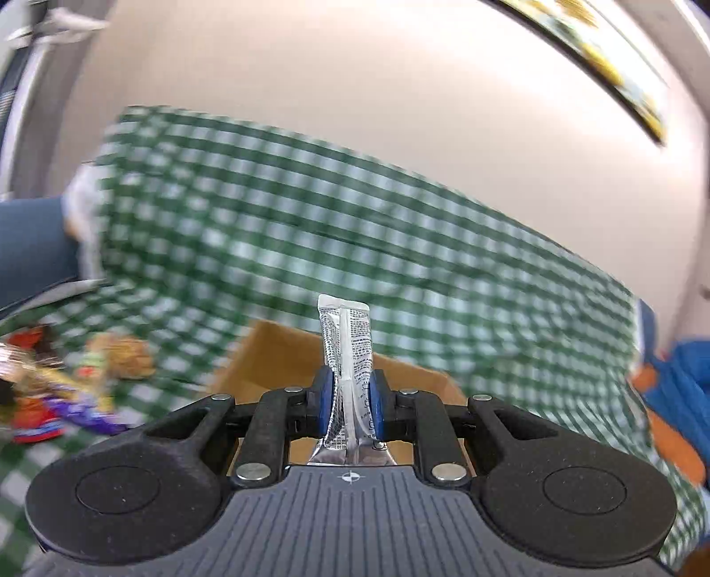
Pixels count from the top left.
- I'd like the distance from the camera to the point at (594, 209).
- 92.1 centimetres
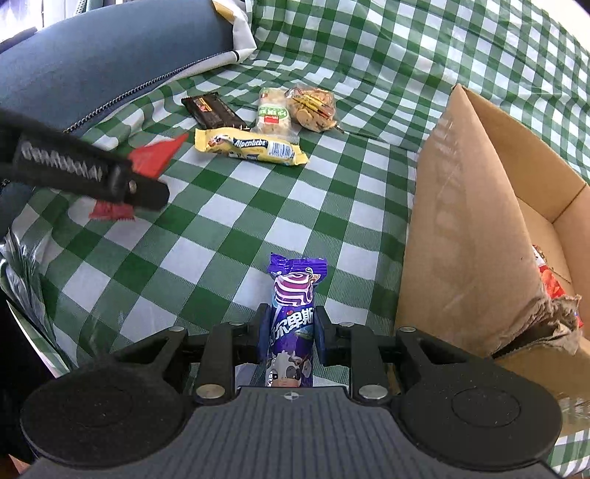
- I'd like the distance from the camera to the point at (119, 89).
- 26.9 centimetres
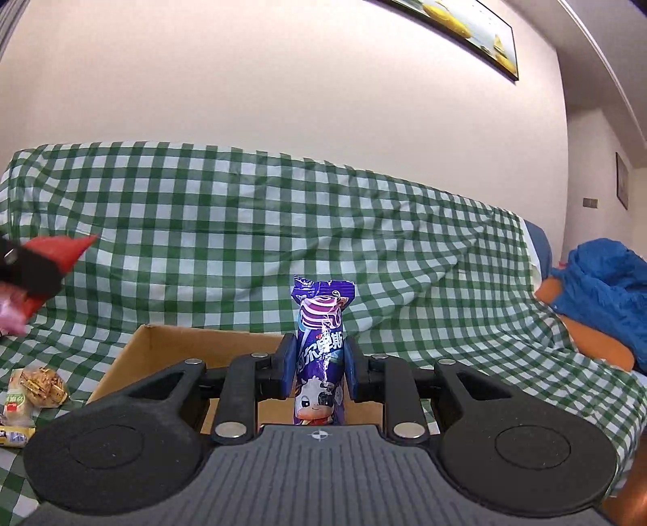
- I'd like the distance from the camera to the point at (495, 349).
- 73.0 centimetres
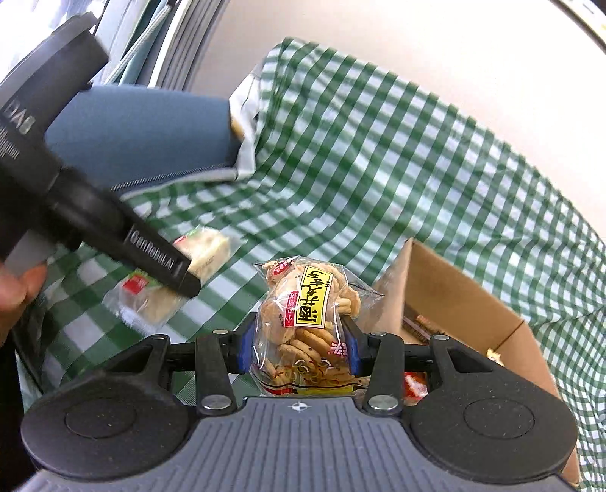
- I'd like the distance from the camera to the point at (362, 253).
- 60.6 centimetres
